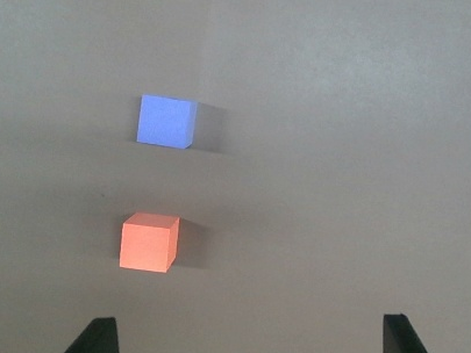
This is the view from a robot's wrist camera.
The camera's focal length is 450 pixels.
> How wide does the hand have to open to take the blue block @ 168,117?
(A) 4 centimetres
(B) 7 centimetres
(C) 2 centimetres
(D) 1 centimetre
(B) 7 centimetres
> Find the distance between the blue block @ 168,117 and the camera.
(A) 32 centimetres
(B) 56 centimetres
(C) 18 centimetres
(B) 56 centimetres
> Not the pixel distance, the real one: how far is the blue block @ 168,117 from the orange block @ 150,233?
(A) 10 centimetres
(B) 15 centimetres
(B) 15 centimetres
